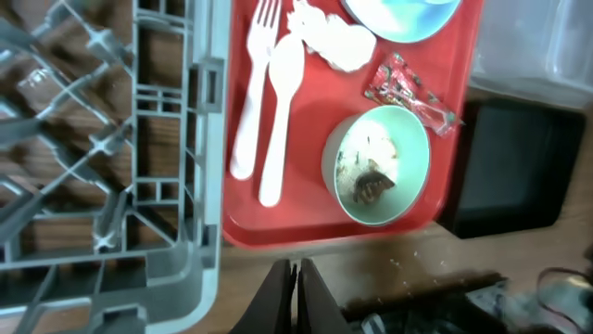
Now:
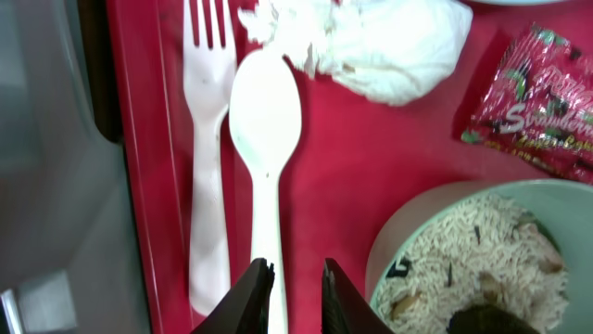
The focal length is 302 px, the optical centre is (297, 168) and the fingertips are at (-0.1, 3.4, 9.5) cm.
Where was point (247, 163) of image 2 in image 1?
[277, 90]
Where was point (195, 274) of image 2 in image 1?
[239, 150]
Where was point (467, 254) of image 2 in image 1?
[364, 149]
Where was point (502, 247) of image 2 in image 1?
[377, 147]
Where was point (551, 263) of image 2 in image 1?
[393, 155]
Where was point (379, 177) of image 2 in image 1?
[330, 108]
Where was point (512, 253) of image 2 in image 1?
[381, 150]
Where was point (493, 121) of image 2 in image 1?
[377, 87]
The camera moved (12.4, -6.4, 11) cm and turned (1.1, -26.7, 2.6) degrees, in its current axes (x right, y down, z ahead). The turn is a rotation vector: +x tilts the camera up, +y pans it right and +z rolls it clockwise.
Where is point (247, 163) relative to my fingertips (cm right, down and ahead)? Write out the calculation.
Same point in image 1: (277, 90)
Lens distortion: small
With the camera's turn undone = (277, 90) rotated by (-1.1, 26.7, -2.6) degrees = (420, 88)
Shift in x = 420 − 247 = 173 px
Pixels from centre = 420 − 297 = 123 px
Depth = (focal length × move right − pixels from centre × move ahead) / shift = (302 × 12.4 − 123 × 11) / 173 = (3744.8 − 1353) / 173 = 2391.8 / 173 = 13.8 cm
Right of the camera = (x − centre x) × depth / focal length = (247 − 297) × 13.8 / 302 = -2.3 cm
Down from the camera = (y − centre y) × depth / focal length = (163 − 168) × 13.8 / 302 = -0.2 cm
Offset = (right, down, depth) − fingertips = (-2.3, -0.2, 13.8) − (-0.1, 3.4, 9.5) = (-2.2, -3.6, 4.3) cm
Is that point where the fingertips would close? no
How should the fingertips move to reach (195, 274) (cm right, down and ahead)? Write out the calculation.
Same point in image 1: (239, 150)
Lens distortion: small
With the camera's turn undone = (239, 150) rotated by (-1.1, 26.7, -2.6) degrees = (382, 155)
Shift in x = 382 − 195 = 187 px
Pixels from centre = 382 − 297 = 85 px
Depth = (focal length × move right − pixels from centre × move ahead) / shift = (302 × 12.4 − 85 × 11) / 187 = (3744.8 − 935) / 187 = 2809.8 / 187 = 15.0 cm
Right of the camera = (x − centre x) × depth / focal length = (195 − 297) × 15.0 / 302 = -5.1 cm
Down from the camera = (y − centre y) × depth / focal length = (274 − 168) × 15.0 / 302 = 5.3 cm
Offset = (right, down, depth) − fingertips = (-5.1, 5.3, 15.0) − (-0.1, 3.4, 9.5) = (-5.0, 1.9, 5.5) cm
Is that point where the fingertips would close? no
